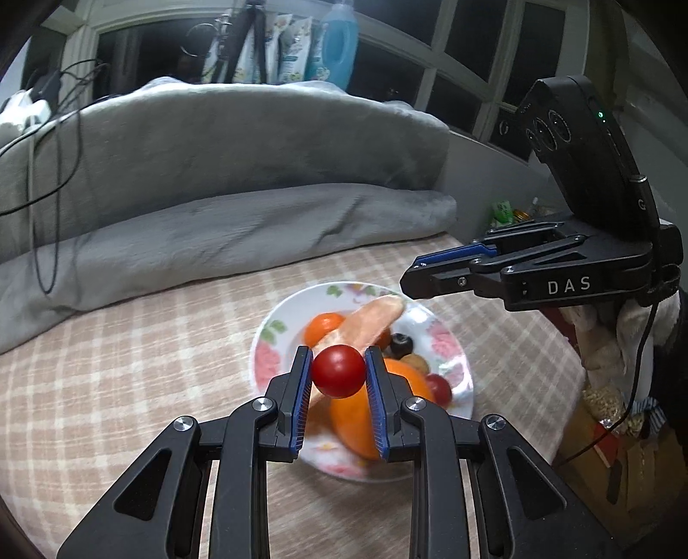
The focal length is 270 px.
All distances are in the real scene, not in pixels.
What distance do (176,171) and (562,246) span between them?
31.9cm

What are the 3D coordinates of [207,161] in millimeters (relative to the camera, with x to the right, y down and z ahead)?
(-138, -131, 232)

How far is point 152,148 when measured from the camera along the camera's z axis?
0.19 meters

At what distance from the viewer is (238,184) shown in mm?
270

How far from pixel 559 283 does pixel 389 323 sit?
0.355ft

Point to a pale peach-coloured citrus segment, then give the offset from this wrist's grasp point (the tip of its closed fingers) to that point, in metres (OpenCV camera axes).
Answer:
(372, 325), offset (0.022, -0.010, 0.037)

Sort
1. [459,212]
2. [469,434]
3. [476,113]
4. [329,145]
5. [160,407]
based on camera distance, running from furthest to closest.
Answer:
1. [476,113]
2. [459,212]
3. [329,145]
4. [160,407]
5. [469,434]

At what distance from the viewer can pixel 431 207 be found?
1.351 ft

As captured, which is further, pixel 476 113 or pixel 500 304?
pixel 476 113

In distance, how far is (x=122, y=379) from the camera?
6.16 inches

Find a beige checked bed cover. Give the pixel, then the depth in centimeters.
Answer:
(129, 379), 15.9 centimeters

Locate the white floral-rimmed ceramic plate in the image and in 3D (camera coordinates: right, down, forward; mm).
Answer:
[268, 359], at (-51, 54, 183)

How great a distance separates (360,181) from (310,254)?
0.453ft

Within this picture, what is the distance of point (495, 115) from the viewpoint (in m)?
1.40

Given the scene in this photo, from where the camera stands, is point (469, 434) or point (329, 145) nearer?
point (469, 434)

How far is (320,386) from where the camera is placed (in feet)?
0.36

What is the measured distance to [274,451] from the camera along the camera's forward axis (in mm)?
64

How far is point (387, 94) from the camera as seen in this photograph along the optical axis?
105.7cm

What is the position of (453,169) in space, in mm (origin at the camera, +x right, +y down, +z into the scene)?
(225, -231, 453)

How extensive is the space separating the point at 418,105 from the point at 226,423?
157.4cm
